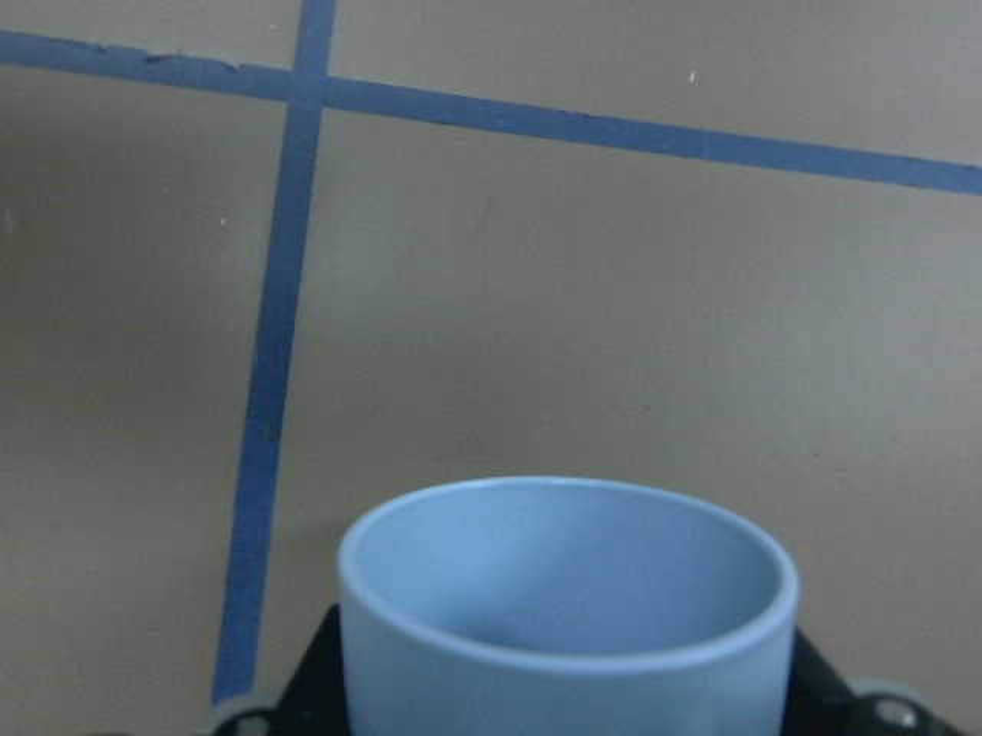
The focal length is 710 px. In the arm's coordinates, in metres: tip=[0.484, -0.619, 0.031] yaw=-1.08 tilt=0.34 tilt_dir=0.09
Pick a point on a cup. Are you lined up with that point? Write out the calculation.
Cup: pixel (516, 606)
Where the gripper would land: (547, 626)
Error right in the picture ≈ -0.007 m
Error up in the picture ≈ 0.005 m
Picture right, in the arm's axes = (cos(yaw), sin(yaw)) = (cos(-1.08), sin(-1.08)) = (0.471, -0.882)
Picture up, in the arm's axes = (-sin(yaw), cos(yaw)) = (0.882, 0.471)
Move = error right × picture right + error up × picture up = -0.007 × (0.471, -0.882) + 0.005 × (0.882, 0.471) = (0.001, 0.009) m
New position = tip + move = (0.484, -0.619) + (0.001, 0.009) = (0.485, -0.610) m
Distance to move = √(0.001² + 0.009²) = 0.009 m
Lined up (within 0.02 m)? 0.009 < 0.02, so yes
